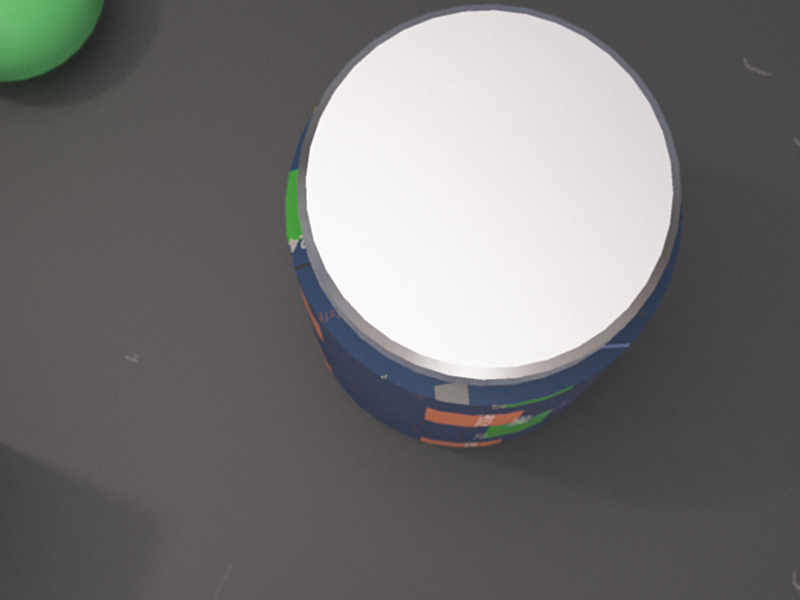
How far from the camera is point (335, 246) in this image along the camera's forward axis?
12.92 inches

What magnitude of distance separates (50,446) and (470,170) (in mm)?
174

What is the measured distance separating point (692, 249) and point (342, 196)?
160 millimetres

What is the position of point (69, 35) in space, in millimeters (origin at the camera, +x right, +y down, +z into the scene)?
(-86, -69, 435)

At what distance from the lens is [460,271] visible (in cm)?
32.7

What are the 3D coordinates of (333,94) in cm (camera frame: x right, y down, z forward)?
(-1.3, -4.1, 33.3)

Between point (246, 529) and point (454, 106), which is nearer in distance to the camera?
point (454, 106)

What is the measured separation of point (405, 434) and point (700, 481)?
81 mm

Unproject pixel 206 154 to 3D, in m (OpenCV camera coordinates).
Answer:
(-0.054, -0.040, 0.465)

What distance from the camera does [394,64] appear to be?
33.4 centimetres

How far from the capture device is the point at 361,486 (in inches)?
17.71

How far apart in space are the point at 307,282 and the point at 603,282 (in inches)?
2.43

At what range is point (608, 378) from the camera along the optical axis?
1.493 ft

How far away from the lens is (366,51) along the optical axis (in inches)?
13.22

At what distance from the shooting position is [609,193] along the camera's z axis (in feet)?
1.08

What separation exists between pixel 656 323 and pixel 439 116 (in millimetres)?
146

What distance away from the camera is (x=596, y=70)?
1.097ft

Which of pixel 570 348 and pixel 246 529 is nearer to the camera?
pixel 570 348

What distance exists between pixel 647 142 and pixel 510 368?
0.173 ft

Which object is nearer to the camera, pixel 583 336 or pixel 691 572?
pixel 583 336

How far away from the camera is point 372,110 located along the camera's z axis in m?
0.33
